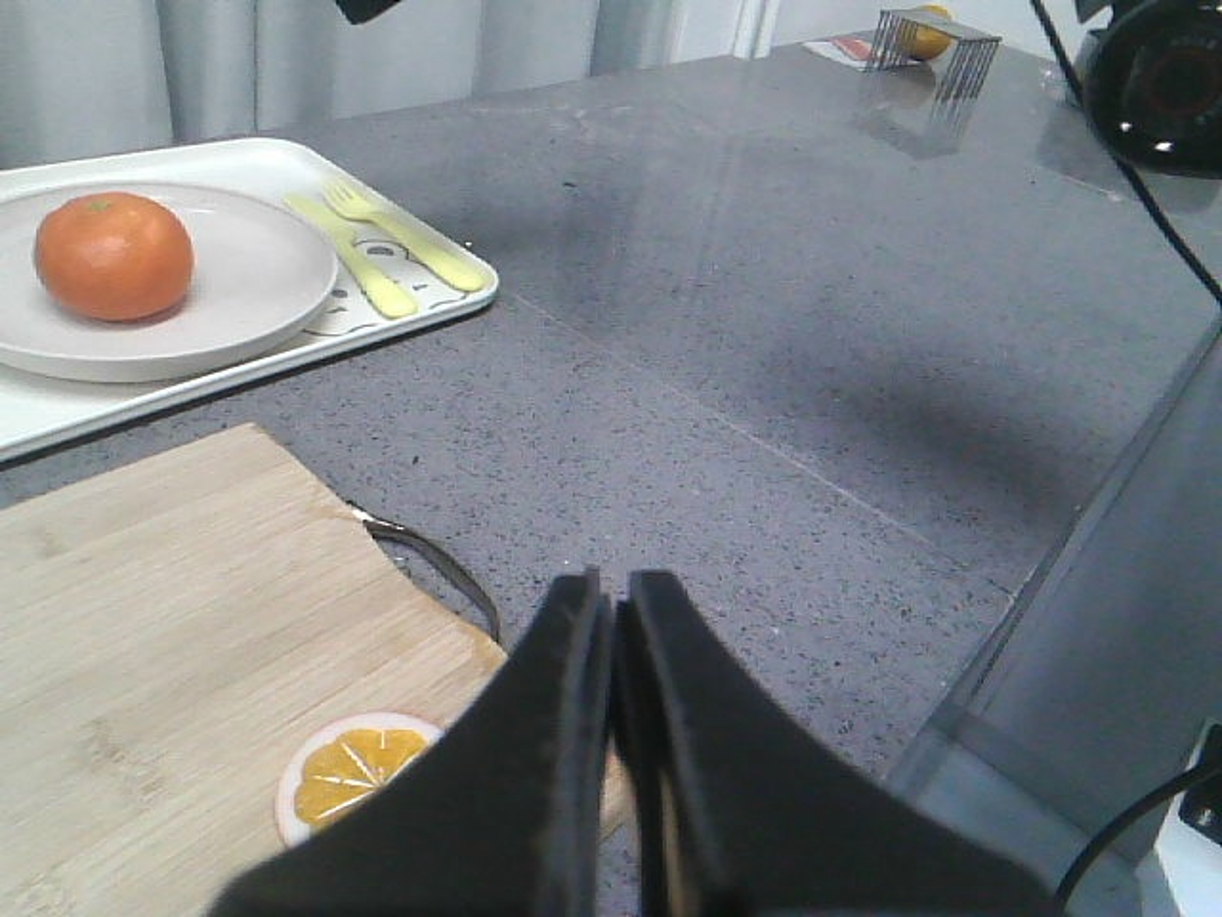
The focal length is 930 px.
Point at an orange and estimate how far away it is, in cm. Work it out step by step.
Position in the image: (113, 255)
Edge pixels: (114, 191), (114, 321)
Apparent size = 321 - 191 = 130 px
Real size ≈ 6.5 cm
Depth = focal length × real size / apparent size = 930 × 6.5 / 130 = 46.5 cm
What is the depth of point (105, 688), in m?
0.30
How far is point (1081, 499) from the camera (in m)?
0.51
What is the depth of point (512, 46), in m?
0.95
